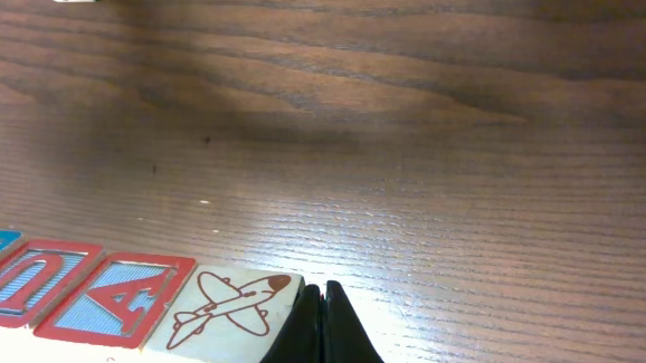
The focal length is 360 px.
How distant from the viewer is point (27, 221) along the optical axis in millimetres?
231

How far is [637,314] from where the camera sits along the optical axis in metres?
0.16

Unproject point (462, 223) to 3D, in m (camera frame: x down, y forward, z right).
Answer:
(0.020, 0.176, 0.067)

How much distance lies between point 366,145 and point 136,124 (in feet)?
0.45

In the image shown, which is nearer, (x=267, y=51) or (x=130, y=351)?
(x=130, y=351)

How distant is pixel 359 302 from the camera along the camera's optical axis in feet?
0.61

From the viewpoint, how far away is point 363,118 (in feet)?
0.61

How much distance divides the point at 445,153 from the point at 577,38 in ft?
0.25

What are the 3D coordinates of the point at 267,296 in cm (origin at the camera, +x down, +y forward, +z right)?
(2.9, 9.1, -1.4)

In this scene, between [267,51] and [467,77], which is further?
[267,51]

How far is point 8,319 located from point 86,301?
0.02m

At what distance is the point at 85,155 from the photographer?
222mm

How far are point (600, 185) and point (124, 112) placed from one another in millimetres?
254

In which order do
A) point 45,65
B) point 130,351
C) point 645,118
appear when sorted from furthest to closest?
1. point 45,65
2. point 645,118
3. point 130,351

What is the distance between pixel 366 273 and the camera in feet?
0.61

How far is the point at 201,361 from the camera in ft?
0.25

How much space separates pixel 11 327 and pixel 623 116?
229 millimetres

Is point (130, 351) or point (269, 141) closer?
point (130, 351)

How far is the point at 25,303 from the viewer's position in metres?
0.09

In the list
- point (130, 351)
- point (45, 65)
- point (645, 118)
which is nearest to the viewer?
point (130, 351)

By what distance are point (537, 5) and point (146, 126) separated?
0.705ft

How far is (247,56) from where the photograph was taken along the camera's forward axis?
200 mm

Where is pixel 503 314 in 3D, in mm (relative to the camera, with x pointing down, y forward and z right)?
(62, 172, 85)
